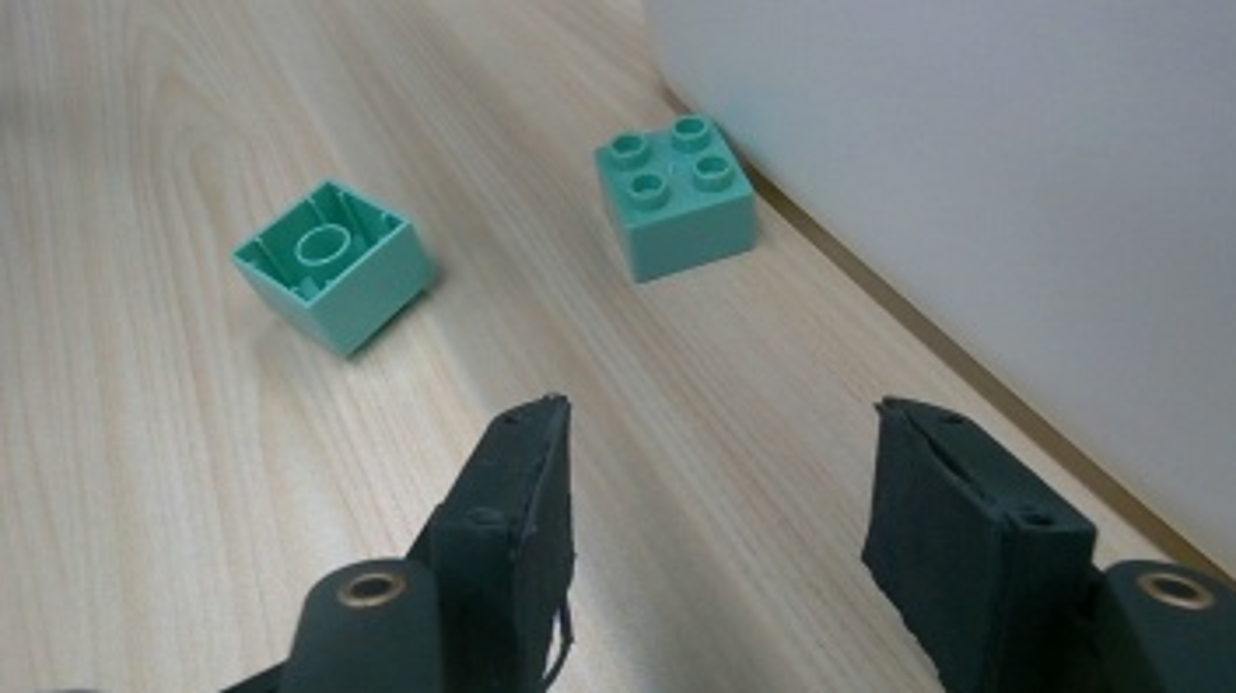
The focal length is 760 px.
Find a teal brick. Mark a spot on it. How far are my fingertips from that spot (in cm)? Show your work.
Where the fingertips would meet: pixel (717, 450), depth ~ 11.2 cm
Teal brick: pixel (677, 187), depth ~ 18.0 cm
Forward = object depth - fingertip depth = 18.0 - 11.2 = 6.8 cm
Right of the fingertips ~ -0.4 cm
Down from the fingertips ~ -5.8 cm
Straight-line distance = sqrt(forward**2 + right**2 + down**2) = sqrt(6.8**2 + (-0.4)**2 + (-5.8)**2) = 8.9 cm
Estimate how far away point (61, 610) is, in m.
0.16
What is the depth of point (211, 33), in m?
0.28
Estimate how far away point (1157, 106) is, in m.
0.09
